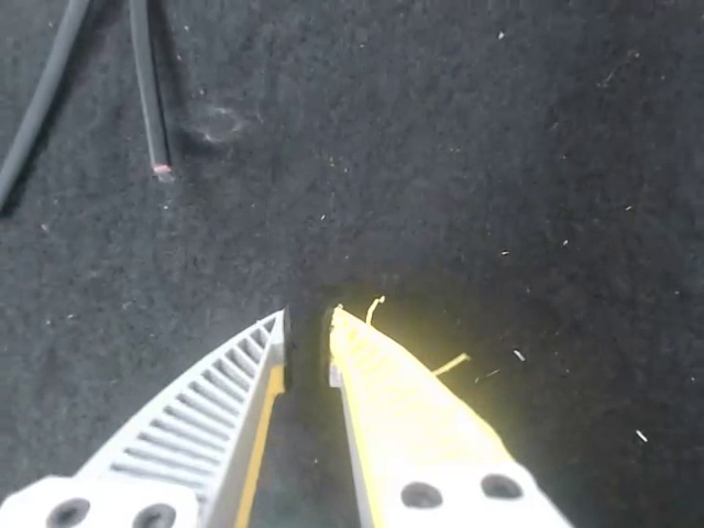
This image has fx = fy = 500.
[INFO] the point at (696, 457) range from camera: 135 mm
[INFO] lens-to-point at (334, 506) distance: 135 mm
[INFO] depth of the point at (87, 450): 135 mm
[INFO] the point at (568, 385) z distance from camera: 135 mm
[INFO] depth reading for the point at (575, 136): 135 mm
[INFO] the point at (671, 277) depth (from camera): 136 mm
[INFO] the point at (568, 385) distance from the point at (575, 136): 67 mm
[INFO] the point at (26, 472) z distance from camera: 134 mm
